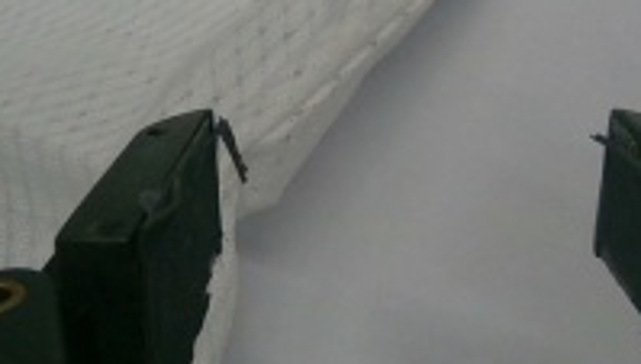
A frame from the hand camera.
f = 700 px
viewer distance to the point at (620,98) (mm)	183
depth to the point at (20,182) (mm)	195
far object the point at (278,217) vs the point at (181,336)	point at (278,217)
depth to the point at (201,11) (mm)	214
d(the point at (130,40), the point at (278,217)) (mm)	77
Euclidean distance the point at (201,11) to the point at (20,182) (mm)	72
